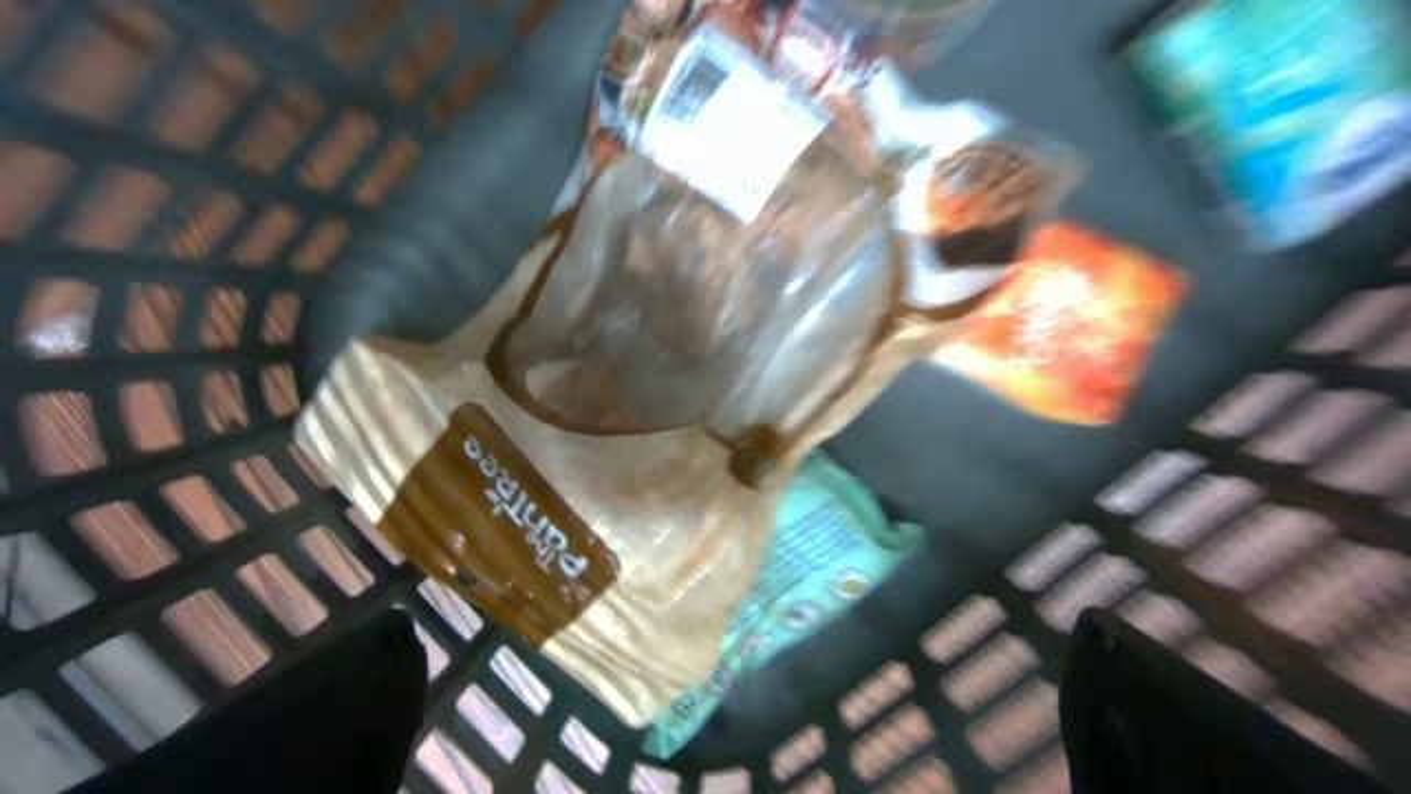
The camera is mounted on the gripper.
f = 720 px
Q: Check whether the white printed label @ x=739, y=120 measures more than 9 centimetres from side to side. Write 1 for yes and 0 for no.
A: 0
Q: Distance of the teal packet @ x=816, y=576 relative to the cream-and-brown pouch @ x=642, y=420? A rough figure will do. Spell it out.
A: Eight centimetres.
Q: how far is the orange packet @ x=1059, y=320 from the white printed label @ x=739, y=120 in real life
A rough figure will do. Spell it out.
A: Eleven centimetres.
